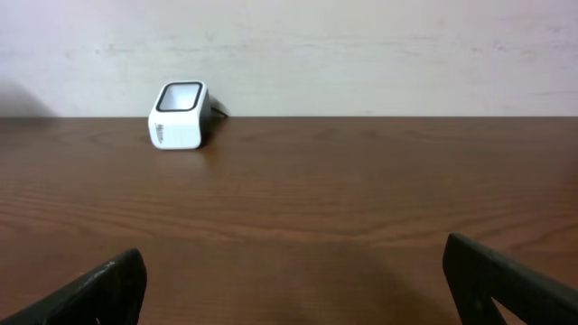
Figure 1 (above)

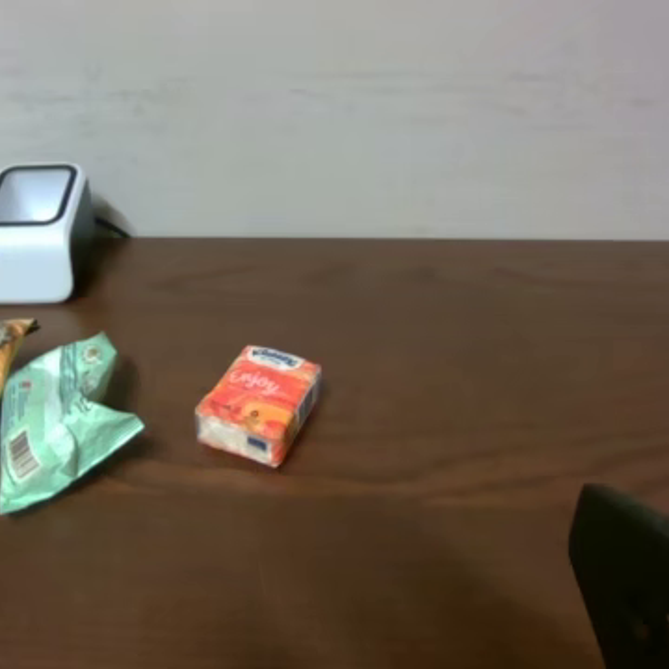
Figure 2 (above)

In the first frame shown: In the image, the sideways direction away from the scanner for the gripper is right.
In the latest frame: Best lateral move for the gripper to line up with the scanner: left.
